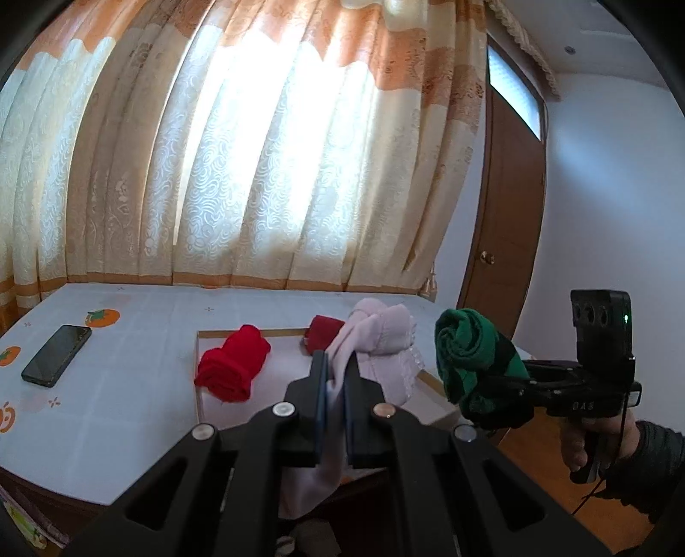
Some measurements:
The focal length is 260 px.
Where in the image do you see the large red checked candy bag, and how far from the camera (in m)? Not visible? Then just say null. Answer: null
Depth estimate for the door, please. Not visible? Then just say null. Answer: Approximately 1.222 m.
